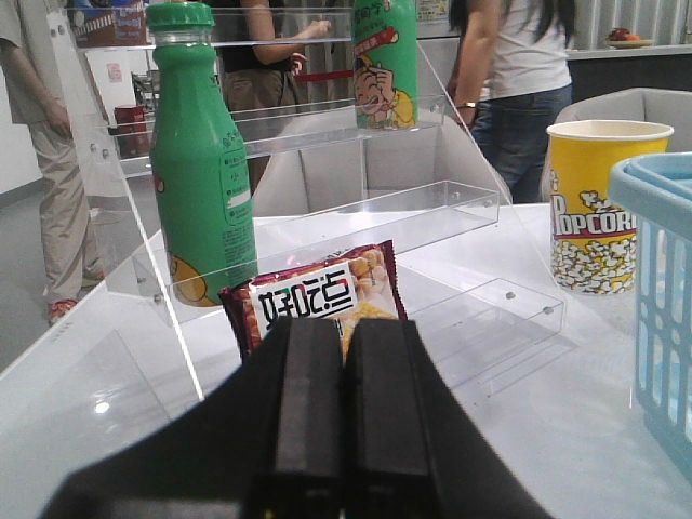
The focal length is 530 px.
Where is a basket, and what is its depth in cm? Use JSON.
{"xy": [650, 184], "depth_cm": 31.7}
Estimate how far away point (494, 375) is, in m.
0.455
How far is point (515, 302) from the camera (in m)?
0.579
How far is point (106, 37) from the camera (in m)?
0.396
